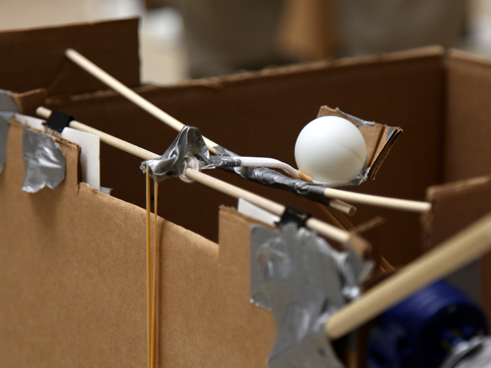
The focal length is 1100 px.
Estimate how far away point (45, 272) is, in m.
0.68
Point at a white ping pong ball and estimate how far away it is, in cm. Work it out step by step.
Pixel: (330, 150)
Edges: (295, 144), (366, 155)
Size in the image = sqrt((366 - 295)^2 + (155 - 144)^2) = 72 px
Real size: about 4.1 cm
Distance from the camera = focal length * real size / size in the image = 1100 * 4.1 / 72 = 62.6 cm
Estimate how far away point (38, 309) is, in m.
0.69
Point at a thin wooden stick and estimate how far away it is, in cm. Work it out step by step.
Pixel: (213, 181)
Edges: (37, 110), (347, 238)
Size in the image = sqrt((347 - 37)^2 + (238 - 110)^2) = 335 px
Real size: about 17.2 cm
Distance from the camera = focal length * real size / size in the image = 1100 * 17.2 / 335 = 56.5 cm
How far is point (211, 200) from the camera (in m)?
0.83
